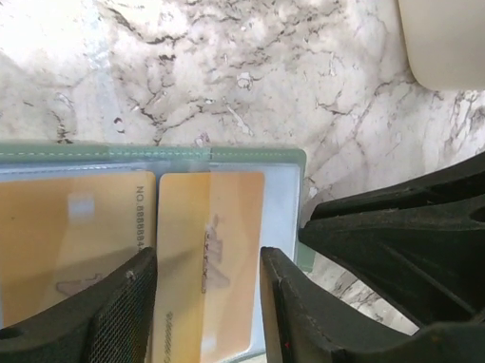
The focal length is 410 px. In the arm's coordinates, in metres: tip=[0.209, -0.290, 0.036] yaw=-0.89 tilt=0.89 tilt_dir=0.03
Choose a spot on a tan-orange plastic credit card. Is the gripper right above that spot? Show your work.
Tan-orange plastic credit card: pixel (211, 201)
Where the gripper would land: (183, 244)
Error right in the picture: about 0.013 m
Error up in the picture: about 0.016 m
Picture right, in the arm's axes = (cos(yaw), sin(yaw)) = (cos(-0.89), sin(-0.89)) = (0.629, -0.777)
Picture up, in the arm's axes = (-sin(yaw), cos(yaw)) = (0.777, 0.629)
Move = error right * picture right + error up * picture up = 0.013 * (0.629, -0.777) + 0.016 * (0.777, 0.629) = (0.021, 0.000) m
New position = tip + move = (0.209, -0.290) + (0.021, 0.000) = (0.230, -0.290) m
Distance to move = sqrt(0.021^2 + 0.000^2) = 0.021 m
Lined up (within 0.02 m)? 0.021 >= 0.02, so no
